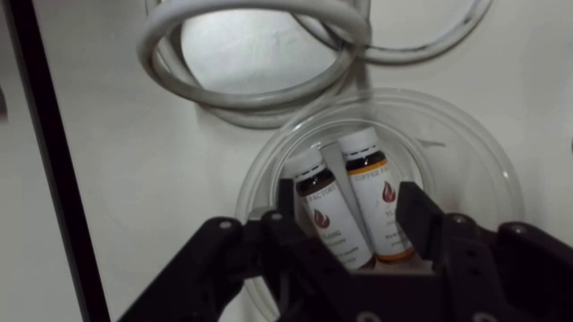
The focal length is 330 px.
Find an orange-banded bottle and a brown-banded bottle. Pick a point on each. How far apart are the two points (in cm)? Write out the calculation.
Orange-banded bottle: at (376, 196), depth ~ 17.8 cm
Brown-banded bottle: at (333, 219), depth ~ 18.0 cm
Offset in the image plane ~ 2.6 cm
Depth offset = 18.0 - 17.8 = 0.2 cm
Straight-line distance = sqrt(offset in the image plane**2 + depth offset**2) = sqrt(2.6**2 + 0.2**2) = 2.6 cm
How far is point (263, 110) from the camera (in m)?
0.200
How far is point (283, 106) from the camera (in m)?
0.198
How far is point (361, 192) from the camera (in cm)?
18.1
